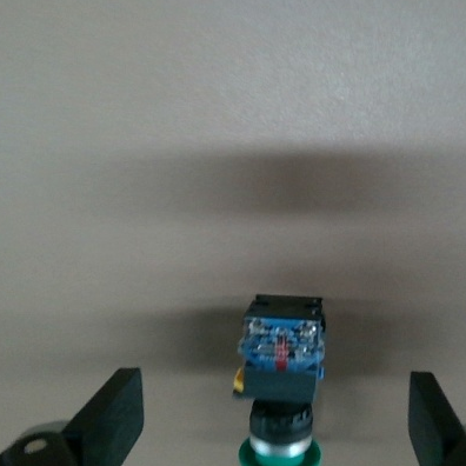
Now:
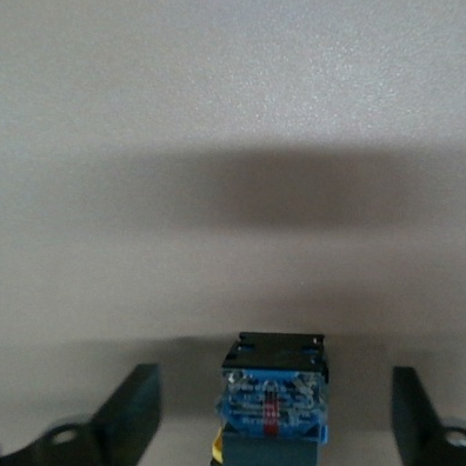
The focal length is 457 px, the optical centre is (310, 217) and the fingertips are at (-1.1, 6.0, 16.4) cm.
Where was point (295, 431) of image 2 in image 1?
[300, 366]
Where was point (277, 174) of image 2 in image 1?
[284, 172]
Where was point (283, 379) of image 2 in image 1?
[291, 326]
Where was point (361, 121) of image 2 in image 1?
[359, 130]
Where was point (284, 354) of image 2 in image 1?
[291, 309]
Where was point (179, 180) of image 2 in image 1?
[197, 177]
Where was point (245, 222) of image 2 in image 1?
[256, 210]
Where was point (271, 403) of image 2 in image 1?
[281, 344]
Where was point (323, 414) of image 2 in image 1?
[320, 354]
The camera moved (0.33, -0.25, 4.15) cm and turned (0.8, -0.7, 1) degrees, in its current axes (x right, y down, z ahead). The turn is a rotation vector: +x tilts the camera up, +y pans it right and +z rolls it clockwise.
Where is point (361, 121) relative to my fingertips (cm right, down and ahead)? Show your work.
Same point in image 1: (359, 130)
Lens distortion: small
Corrected for the turn = (359, 130) rotated by (-0.8, 0.7, -1) degrees = (363, 136)
Disparity in y = 136 - 121 = 15 px
Pixels from centre = 136 - 217 = -81 px
Depth = (focal length * move down - pixels from centre * move ahead) / disparity = (457 * (-0.25) - (-81) * 4.15) / 15 = (-114.25 - (-336.15)) / 15 = 221.9 / 15 = 14.8 cm
Right of the camera = (x - centre x) * depth / focal length = (361 - 310) * 14.8 / 457 = 1.7 cm
Down from the camera = (y - centre y) * depth / focal length = (121 - 217) * 14.8 / 457 = -3.1 cm
From the fingertips = (right, down, depth) - fingertips = (1.7, -3.1, 14.8) - (-1.1, 6.0, 16.4) = (2.8, -9.1, -1.6) cm
Is that point where the fingertips would close? no
